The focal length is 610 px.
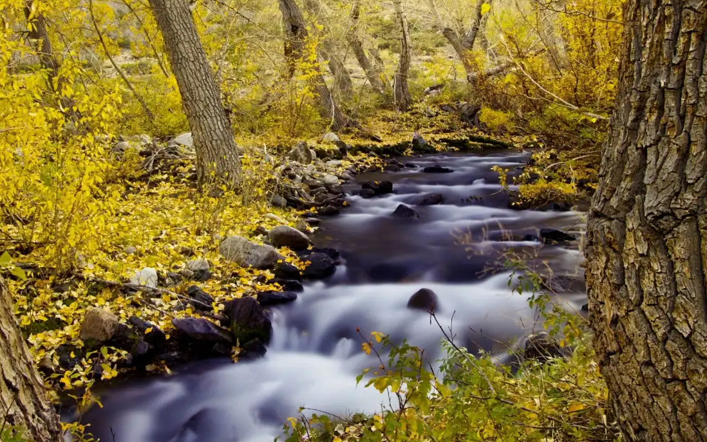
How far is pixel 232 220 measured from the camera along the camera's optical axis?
23.5ft

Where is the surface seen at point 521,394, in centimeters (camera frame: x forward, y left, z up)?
(303, -80, -82)

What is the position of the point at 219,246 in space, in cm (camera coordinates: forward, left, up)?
(645, 145, -26)

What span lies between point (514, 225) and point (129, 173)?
5.31 m

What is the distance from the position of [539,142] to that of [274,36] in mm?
7019

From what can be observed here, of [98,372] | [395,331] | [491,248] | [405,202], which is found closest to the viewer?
[98,372]

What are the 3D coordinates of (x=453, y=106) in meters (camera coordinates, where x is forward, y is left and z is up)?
(14.55, -2.36, 2.77)

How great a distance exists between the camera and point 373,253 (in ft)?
24.0

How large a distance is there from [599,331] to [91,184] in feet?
14.7

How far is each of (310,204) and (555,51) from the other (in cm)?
414

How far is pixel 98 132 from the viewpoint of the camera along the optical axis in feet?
20.2

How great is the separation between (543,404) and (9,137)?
418 cm

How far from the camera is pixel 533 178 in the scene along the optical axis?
338 inches

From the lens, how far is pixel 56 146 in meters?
5.13

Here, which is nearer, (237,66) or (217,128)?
(217,128)

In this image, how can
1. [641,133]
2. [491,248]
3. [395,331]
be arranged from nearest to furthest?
[641,133]
[395,331]
[491,248]

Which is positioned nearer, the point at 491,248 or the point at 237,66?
the point at 491,248

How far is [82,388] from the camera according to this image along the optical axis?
456 centimetres

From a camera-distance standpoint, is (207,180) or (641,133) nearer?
(641,133)

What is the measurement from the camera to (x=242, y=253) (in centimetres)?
635

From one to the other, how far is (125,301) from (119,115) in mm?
2065

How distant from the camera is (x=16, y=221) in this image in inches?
217

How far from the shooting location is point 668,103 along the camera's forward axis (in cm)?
175
